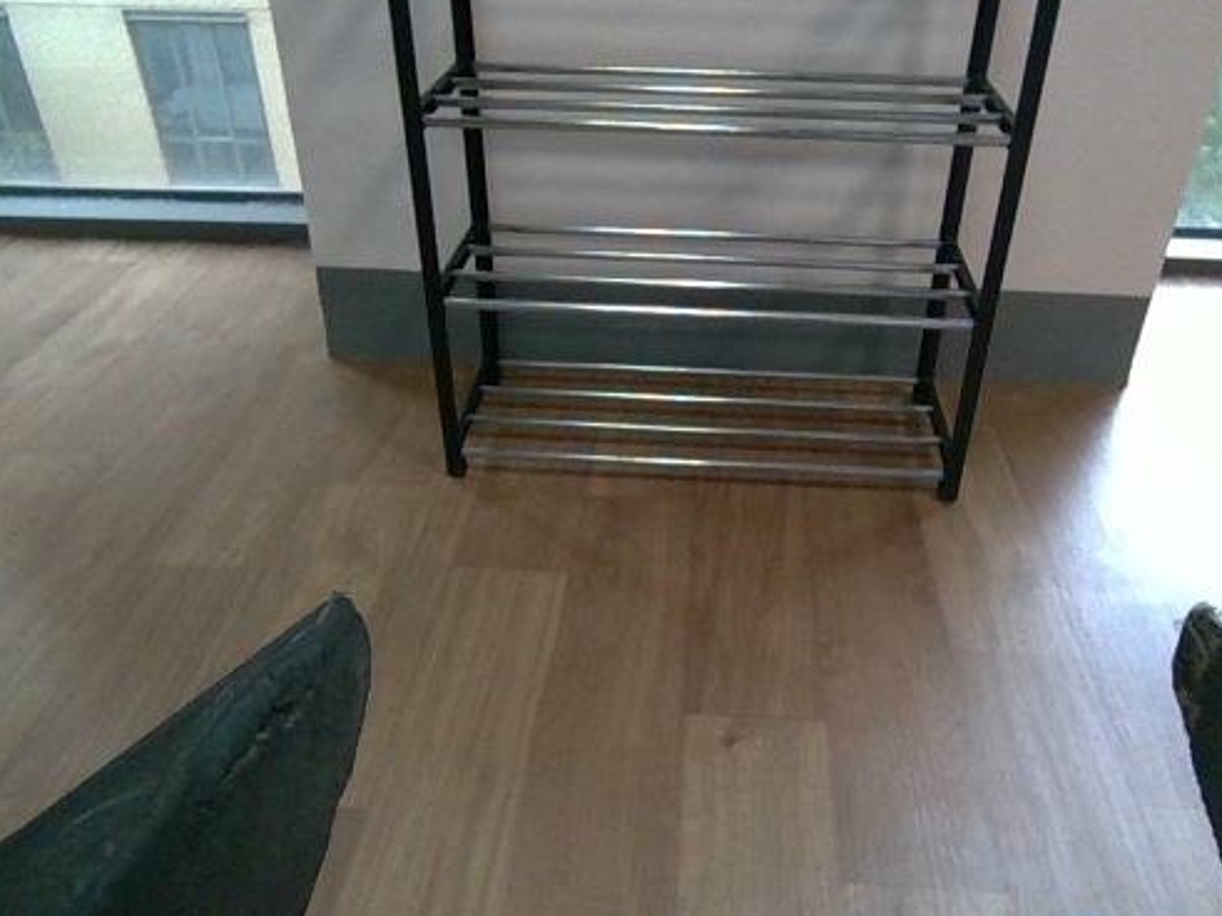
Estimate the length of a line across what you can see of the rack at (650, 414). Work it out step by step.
Real size ≈ 51.8 cm
Edges: (409, 155), (1029, 155)
Size in the image = 1029 - 409 = 620 px
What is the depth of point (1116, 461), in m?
0.996
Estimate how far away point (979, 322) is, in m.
0.890
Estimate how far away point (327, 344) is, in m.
1.197
